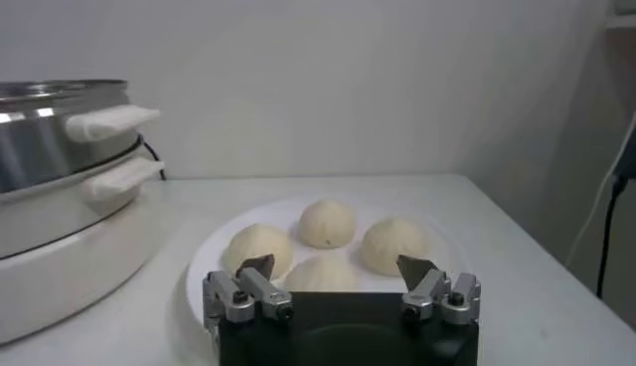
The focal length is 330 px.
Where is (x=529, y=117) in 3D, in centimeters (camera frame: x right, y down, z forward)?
(40.3, -12.9, 62.7)

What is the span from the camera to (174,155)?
0.663 metres

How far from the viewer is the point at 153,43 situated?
1.890 ft

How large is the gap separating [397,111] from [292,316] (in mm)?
539

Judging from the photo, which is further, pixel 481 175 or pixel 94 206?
pixel 481 175

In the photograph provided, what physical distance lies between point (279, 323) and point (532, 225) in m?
0.766

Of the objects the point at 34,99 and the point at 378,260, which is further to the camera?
the point at 378,260

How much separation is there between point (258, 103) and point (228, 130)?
0.083 metres

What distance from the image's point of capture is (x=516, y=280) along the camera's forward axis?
0.393 meters

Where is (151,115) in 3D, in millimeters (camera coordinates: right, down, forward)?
(-192, -77, 366)

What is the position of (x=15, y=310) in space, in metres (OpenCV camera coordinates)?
(-0.277, 0.114, 0.293)

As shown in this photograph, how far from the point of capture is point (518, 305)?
0.356 metres

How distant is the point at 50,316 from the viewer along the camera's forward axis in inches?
12.40

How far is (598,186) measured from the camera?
68.8 centimetres

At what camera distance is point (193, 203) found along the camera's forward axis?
1.943 ft

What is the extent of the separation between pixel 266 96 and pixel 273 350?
1.782 ft

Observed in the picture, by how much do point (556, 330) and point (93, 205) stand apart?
48.8cm

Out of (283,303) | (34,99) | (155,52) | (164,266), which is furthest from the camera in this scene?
(155,52)

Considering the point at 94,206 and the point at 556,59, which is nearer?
the point at 94,206

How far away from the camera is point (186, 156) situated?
66.2 cm

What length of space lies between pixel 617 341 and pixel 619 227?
0.559 metres

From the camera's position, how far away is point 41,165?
281 mm

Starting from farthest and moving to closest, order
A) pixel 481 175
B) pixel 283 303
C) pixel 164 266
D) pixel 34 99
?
pixel 481 175, pixel 164 266, pixel 34 99, pixel 283 303
